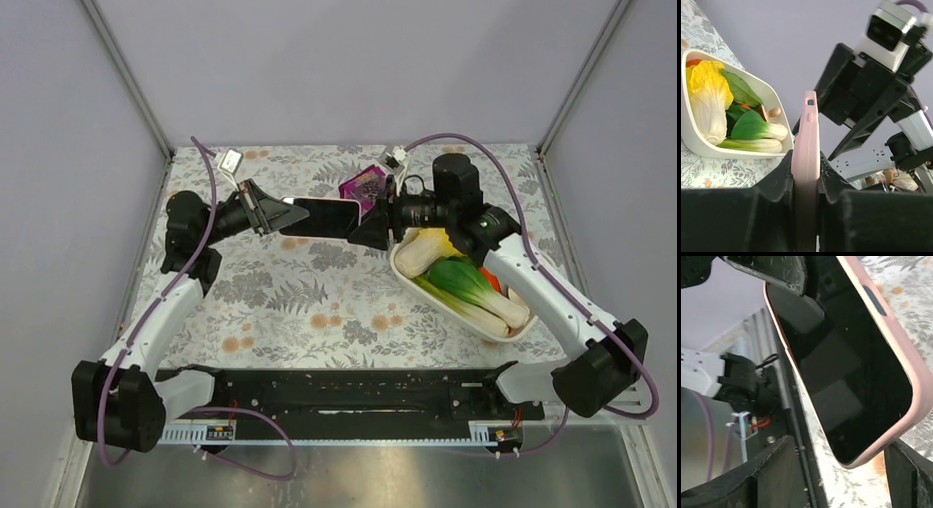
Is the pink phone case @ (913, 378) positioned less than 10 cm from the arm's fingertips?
Yep
